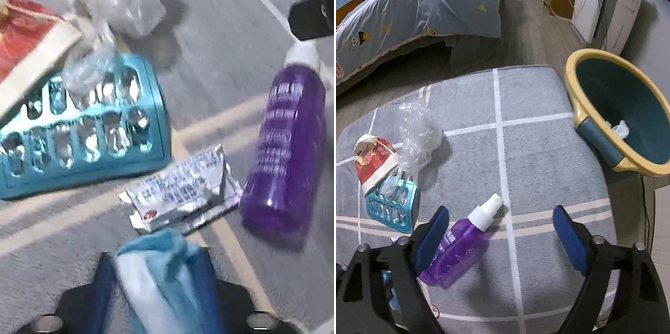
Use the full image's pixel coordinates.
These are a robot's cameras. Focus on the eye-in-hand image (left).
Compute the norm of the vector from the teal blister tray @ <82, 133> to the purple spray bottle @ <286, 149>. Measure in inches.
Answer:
4.0
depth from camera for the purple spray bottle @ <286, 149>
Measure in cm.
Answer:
14.4
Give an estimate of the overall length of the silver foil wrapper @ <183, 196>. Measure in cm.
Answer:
5.6
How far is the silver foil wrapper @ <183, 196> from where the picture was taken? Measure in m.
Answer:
0.154
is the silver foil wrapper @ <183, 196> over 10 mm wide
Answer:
Yep.
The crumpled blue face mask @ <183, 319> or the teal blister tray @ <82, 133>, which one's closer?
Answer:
crumpled blue face mask
